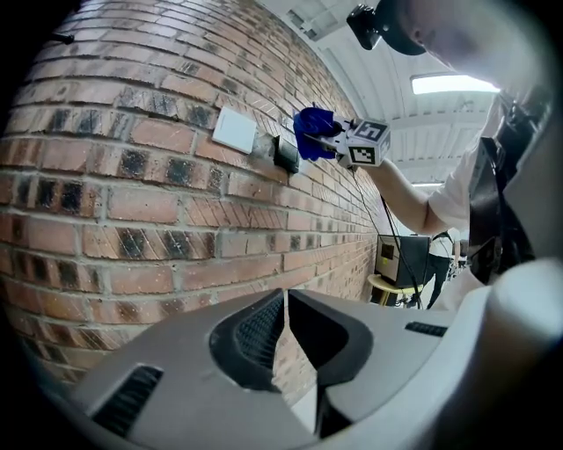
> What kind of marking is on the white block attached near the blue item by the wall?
It has black-and-white square marker patterns on it.
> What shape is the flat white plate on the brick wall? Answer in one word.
Square
> Please determine how far apart the surface at (279, 233) and the surface at (345, 134) are.
about 29.5 cm
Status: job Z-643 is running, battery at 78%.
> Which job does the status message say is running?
The job that is running is Z-643.
> Which is further off, the yellow stool located at (390, 286) or the surface at (390, 172)?
the yellow stool located at (390, 286)
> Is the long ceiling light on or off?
The ceiling light is on.
